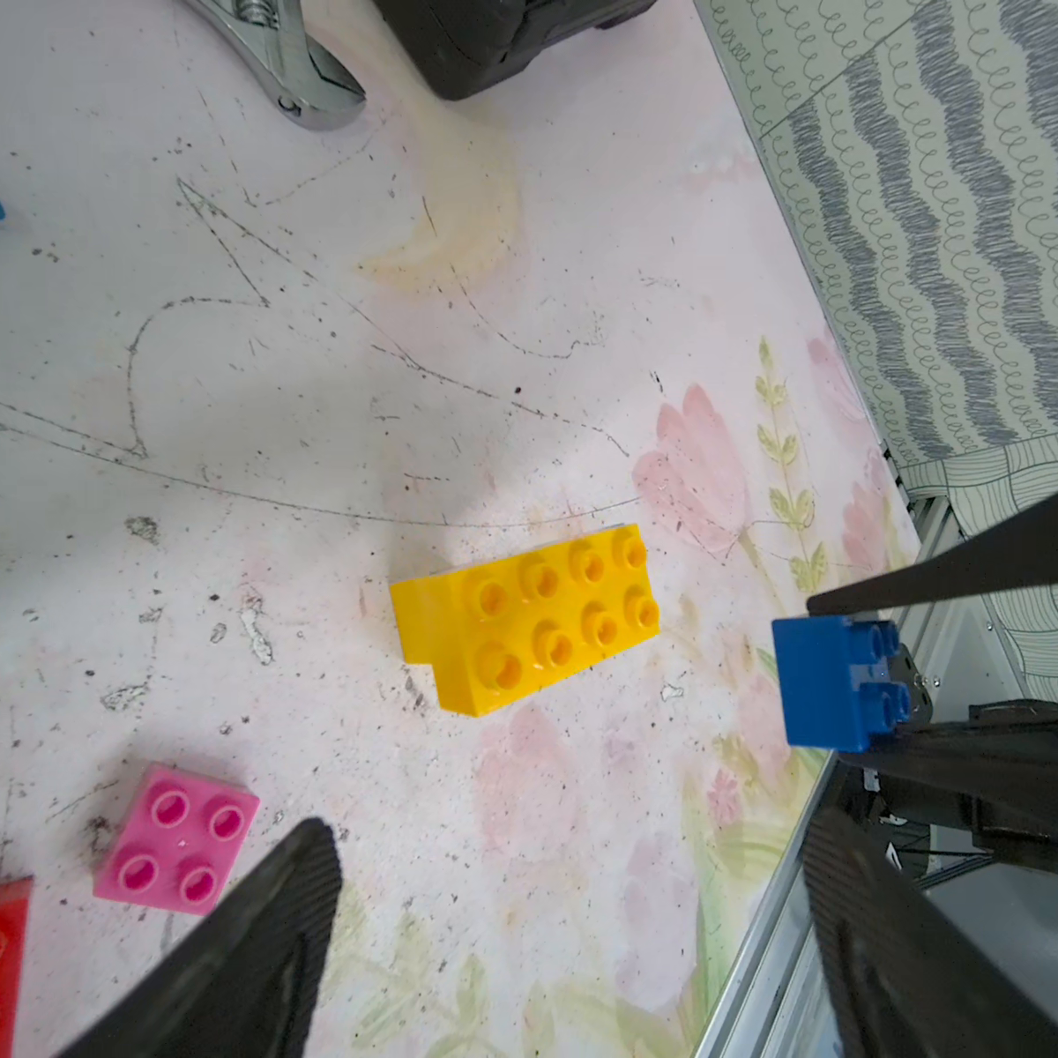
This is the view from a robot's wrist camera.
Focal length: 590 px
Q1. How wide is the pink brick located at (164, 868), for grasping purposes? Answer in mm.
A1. 33 millimetres

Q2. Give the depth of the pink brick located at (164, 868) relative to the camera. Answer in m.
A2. 0.171 metres

